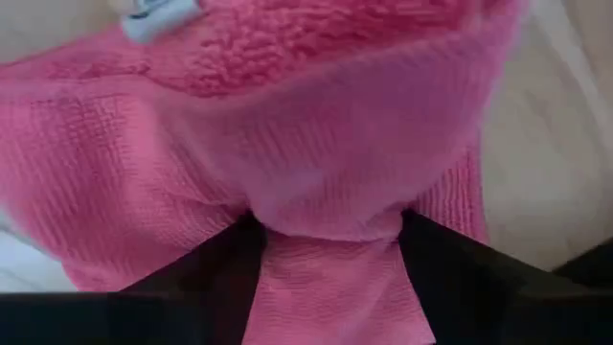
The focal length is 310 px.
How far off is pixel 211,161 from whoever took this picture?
3.6 inches
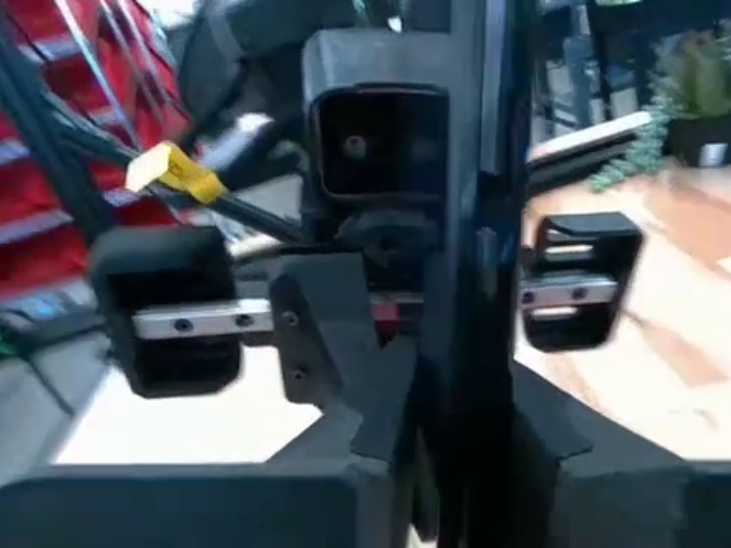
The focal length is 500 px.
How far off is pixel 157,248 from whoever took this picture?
6.6 inches
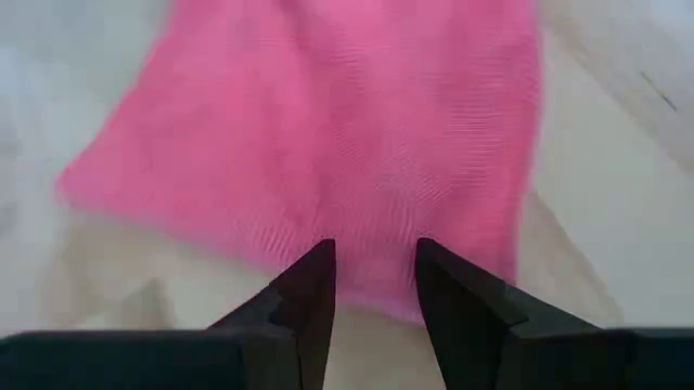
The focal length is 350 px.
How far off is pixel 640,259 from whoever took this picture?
4.5 inches
